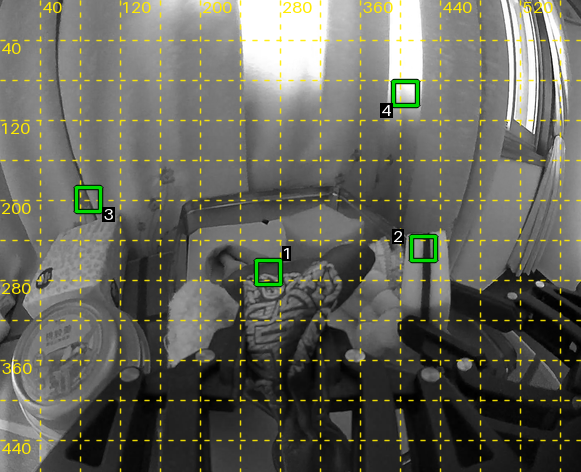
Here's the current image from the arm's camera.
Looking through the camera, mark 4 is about 11.2 in away.
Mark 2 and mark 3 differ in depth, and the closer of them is mark 2.
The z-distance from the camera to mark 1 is 4.4 in.
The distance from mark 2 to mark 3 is 12.8 in.
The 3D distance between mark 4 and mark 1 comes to 12.8 in.
